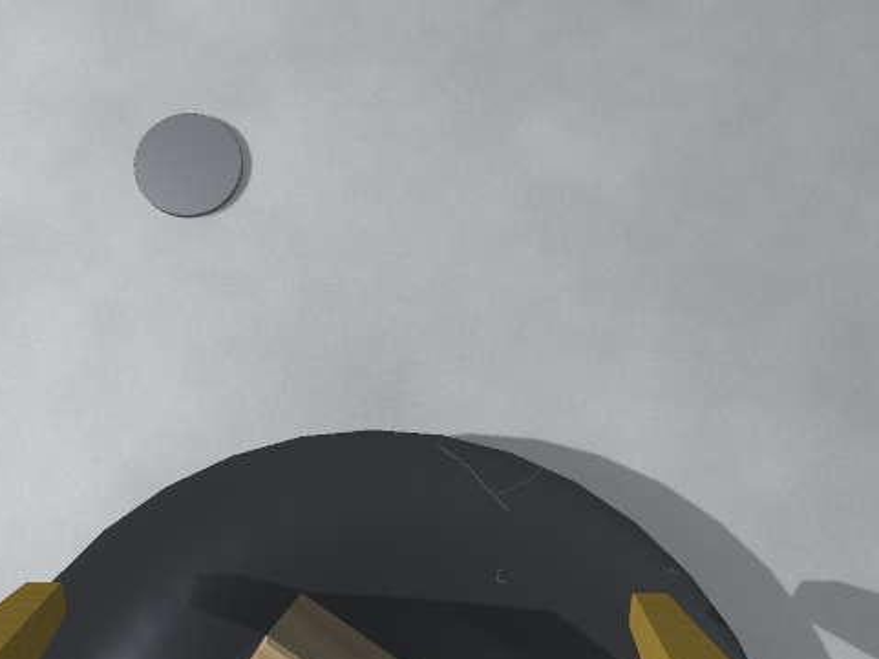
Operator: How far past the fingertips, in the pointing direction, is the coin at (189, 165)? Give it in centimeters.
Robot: approximately 6.8 cm
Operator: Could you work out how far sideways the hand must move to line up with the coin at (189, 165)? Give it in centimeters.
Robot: left 4.0 cm
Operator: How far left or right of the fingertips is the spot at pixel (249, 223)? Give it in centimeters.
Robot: left 2.6 cm
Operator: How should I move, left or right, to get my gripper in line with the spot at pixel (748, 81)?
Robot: right
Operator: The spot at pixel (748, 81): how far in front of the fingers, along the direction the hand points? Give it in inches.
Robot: approximately 3.2 in
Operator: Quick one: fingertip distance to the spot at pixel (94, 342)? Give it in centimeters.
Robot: approximately 8.4 cm
